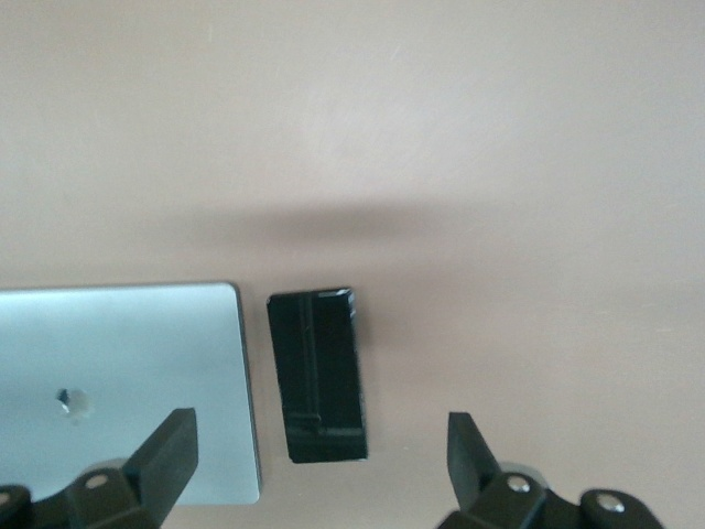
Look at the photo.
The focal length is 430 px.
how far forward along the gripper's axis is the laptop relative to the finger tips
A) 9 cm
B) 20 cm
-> B) 20 cm
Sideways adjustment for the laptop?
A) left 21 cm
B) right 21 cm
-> A) left 21 cm
